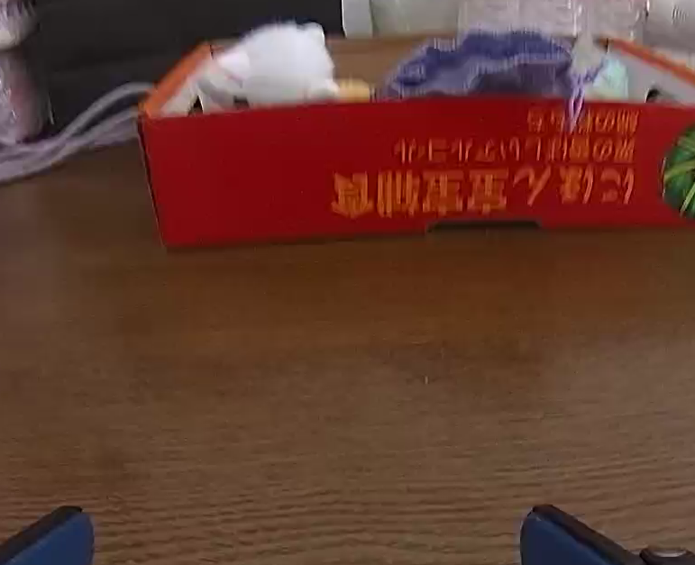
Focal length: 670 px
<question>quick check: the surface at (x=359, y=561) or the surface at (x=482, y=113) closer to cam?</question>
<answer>the surface at (x=359, y=561)</answer>
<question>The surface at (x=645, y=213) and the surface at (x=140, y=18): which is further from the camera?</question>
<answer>the surface at (x=140, y=18)</answer>
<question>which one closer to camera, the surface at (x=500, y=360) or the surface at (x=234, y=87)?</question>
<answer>the surface at (x=500, y=360)</answer>
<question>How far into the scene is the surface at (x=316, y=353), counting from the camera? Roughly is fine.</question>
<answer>~245 millimeters</answer>
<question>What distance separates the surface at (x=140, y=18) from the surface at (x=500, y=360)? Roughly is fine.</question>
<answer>~424 millimeters</answer>
